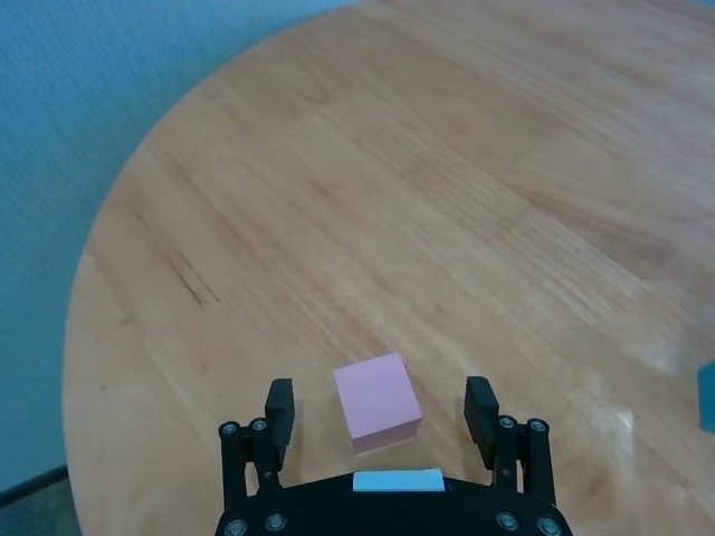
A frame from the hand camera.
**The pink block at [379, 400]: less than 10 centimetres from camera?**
no

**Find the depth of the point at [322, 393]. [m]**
approximately 0.209 metres

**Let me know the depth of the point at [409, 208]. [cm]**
approximately 27.0 centimetres

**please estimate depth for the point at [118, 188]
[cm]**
approximately 28.9 centimetres

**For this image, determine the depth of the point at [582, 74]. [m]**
approximately 0.337 metres

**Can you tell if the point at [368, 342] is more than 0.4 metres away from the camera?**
no

